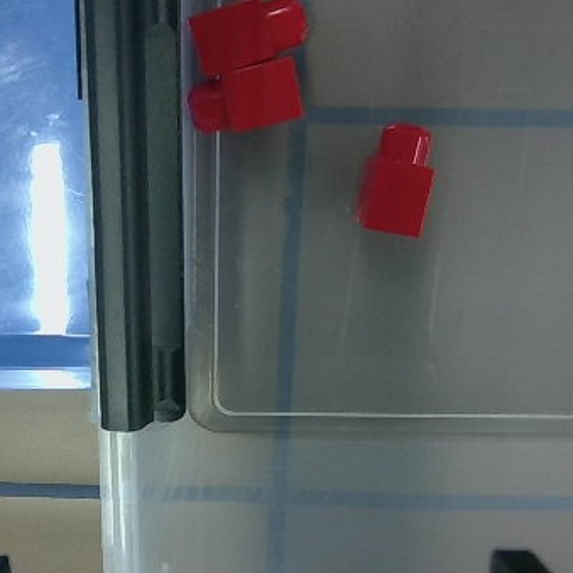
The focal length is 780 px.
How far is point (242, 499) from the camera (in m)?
0.50
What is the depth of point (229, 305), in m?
0.47
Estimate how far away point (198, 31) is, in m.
0.40
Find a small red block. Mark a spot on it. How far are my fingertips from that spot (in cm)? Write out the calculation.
Where the fingertips would meet: at (246, 569), depth ≈ 16.0 cm
Small red block: at (242, 32), depth ≈ 39.6 cm
Forward = object depth - fingertip depth = 39.6 - 16.0 = 23.6 cm
Right of the fingertips ≈ 1.6 cm
Down from the fingertips ≈ -18.7 cm
Distance = √(forward² + right² + down²) = √(23.6² + 1.6² + (-18.7)²) = 30.2 cm
